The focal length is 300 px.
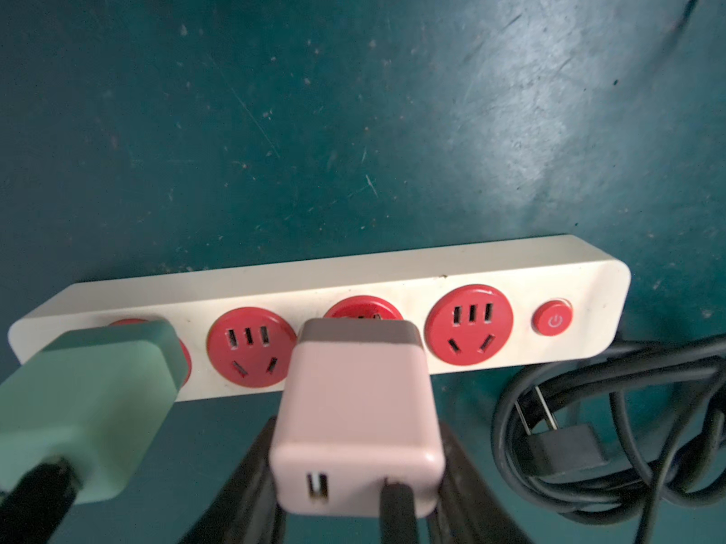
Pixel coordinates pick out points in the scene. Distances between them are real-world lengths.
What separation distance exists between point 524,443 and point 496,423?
1.8 centimetres

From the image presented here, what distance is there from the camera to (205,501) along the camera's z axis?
0.200 metres

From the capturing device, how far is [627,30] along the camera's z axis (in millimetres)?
114

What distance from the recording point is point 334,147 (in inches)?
4.76

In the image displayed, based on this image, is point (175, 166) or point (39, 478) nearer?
point (39, 478)

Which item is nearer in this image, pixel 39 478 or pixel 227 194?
pixel 39 478

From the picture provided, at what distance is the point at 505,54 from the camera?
113mm

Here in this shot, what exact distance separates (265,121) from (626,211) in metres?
0.166

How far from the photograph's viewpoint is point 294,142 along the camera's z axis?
11.9 cm

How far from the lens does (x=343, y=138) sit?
12.0cm

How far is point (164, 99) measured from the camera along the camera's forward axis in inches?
4.29

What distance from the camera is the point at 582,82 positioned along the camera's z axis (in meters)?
0.120

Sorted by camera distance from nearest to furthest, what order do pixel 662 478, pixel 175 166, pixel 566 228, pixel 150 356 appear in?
pixel 150 356 → pixel 175 166 → pixel 566 228 → pixel 662 478

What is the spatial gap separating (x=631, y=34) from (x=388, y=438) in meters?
0.160

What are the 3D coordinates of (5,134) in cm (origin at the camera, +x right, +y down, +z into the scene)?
(-13.2, -4.7, 10.8)

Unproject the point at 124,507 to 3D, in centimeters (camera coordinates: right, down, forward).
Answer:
(-15.2, 14.1, 19.5)

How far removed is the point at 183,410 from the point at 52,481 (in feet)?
0.346

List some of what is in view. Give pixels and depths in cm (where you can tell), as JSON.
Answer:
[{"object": "power strip", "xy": [398, 277], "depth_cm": 12.0}, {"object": "mint-green adapter", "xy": [68, 400], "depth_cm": 7.8}, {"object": "pale pink adapter", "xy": [350, 400], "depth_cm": 7.7}, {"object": "black cord", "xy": [624, 471]}]
